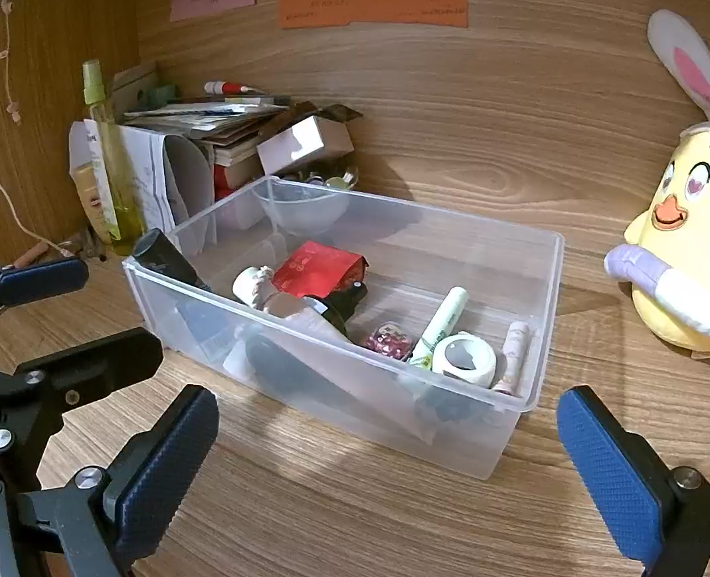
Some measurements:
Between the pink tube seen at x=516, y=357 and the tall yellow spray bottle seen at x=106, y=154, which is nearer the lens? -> It looks like the pink tube is nearer.
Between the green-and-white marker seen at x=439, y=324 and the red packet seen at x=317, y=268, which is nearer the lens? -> It looks like the green-and-white marker is nearer.
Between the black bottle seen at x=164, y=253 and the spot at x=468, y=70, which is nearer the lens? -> It looks like the black bottle seen at x=164, y=253 is nearer.
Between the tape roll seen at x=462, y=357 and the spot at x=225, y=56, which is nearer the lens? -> It looks like the tape roll seen at x=462, y=357 is nearer.
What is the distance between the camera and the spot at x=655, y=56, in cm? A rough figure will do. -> Roughly 24 cm.
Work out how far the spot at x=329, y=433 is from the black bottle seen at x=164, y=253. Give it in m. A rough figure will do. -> ~0.15 m
